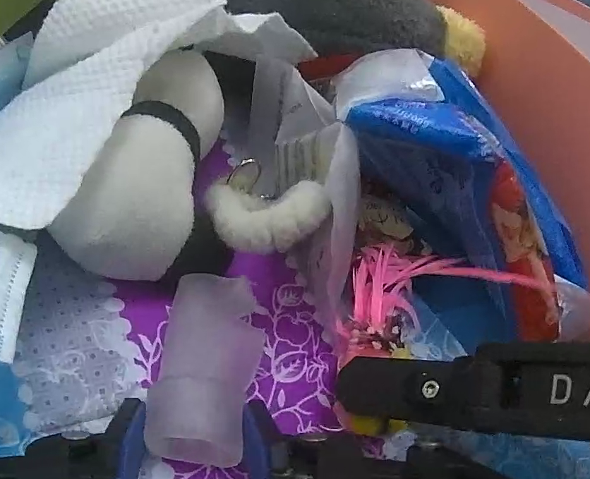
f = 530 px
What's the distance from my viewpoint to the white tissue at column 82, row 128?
16.0cm.
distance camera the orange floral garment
Orange floral garment not visible.
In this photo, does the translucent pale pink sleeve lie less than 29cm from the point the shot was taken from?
Yes.
